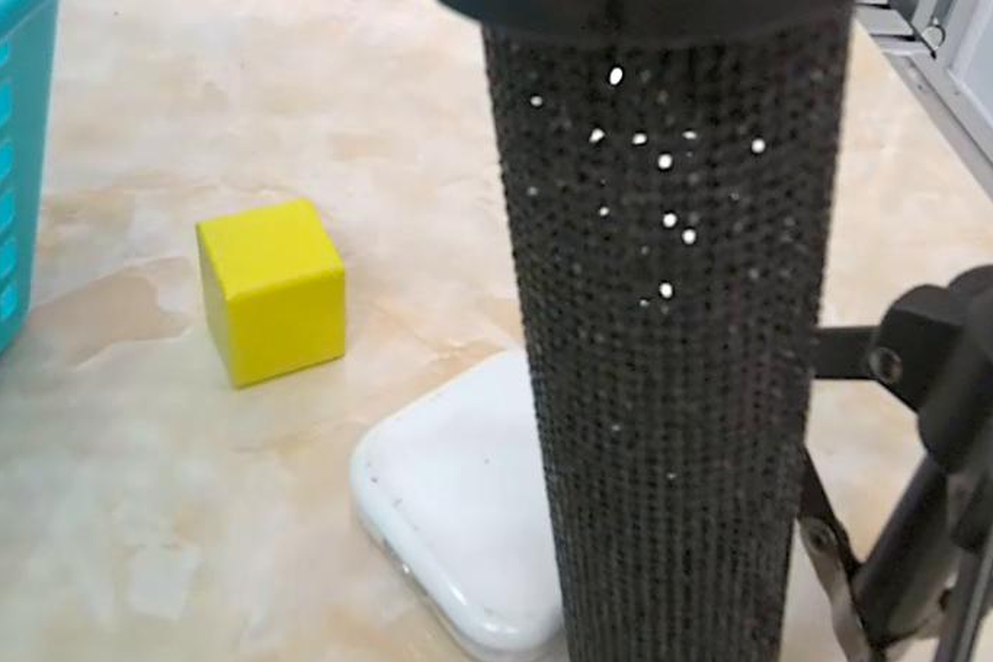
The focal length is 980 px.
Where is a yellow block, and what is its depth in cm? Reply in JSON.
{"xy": [268, 256], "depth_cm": 23.5}
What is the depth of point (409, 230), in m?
0.29
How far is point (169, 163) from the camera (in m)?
0.29
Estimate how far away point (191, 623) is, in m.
0.20
